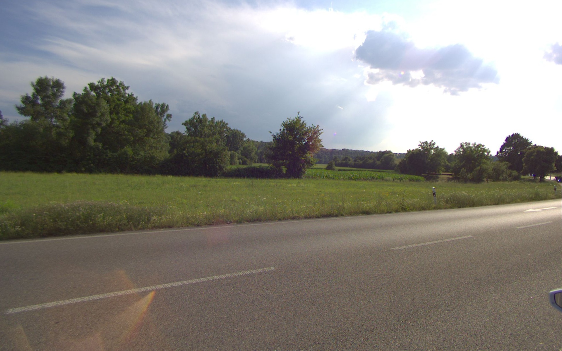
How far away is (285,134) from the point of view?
41.4 m

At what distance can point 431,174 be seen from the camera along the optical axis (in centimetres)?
7600

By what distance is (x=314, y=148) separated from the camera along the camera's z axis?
42.8 metres

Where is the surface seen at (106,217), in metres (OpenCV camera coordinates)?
(-4.37, 0.96, 7.14)

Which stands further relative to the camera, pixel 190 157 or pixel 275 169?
pixel 275 169

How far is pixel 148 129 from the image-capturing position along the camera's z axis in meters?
39.4

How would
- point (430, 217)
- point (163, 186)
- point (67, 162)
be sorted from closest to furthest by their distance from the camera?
point (430, 217) → point (163, 186) → point (67, 162)

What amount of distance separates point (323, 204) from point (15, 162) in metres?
37.1

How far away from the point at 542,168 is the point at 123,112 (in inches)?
3739

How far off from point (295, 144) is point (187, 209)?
3679 centimetres

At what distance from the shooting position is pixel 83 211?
6995mm

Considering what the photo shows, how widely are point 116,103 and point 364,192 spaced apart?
4534 centimetres

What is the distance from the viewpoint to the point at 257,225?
27.0 feet

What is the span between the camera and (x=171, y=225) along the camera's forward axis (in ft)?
25.6

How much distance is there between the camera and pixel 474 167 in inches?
2384

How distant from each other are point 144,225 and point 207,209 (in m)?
2.22

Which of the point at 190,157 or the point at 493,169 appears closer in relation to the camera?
the point at 190,157

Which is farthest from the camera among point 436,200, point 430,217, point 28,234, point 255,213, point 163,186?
point 163,186

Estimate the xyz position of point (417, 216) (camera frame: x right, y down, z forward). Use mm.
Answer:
(4925, 1364, 10590)

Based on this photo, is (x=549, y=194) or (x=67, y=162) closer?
(x=549, y=194)

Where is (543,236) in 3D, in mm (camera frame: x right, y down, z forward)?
(6819, 1477, 7563)

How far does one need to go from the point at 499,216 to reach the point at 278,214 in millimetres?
8691

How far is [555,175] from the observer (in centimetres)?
7705
